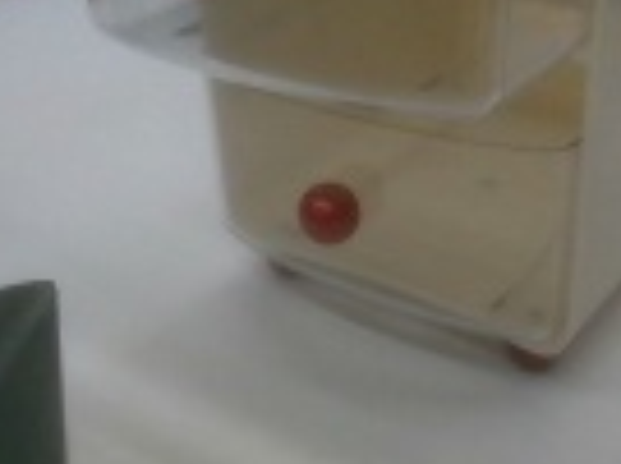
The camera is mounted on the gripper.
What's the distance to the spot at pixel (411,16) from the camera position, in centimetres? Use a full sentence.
In camera coordinates, the spot at pixel (411,16) has a depth of 20.5 cm.
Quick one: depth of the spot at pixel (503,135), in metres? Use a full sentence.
Looking through the camera, the spot at pixel (503,135) is about 0.261 m away.
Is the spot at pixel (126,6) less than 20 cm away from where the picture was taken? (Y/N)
N.
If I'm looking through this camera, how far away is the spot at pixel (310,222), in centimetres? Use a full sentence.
From the viewpoint of this photo, the spot at pixel (310,222) is 27.9 cm away.
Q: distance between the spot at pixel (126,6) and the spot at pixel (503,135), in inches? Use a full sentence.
The Euclidean distance from the spot at pixel (126,6) to the spot at pixel (503,135) measures 3.9 in.
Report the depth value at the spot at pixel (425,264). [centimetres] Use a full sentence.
Looking through the camera, the spot at pixel (425,264) is about 29.4 cm away.
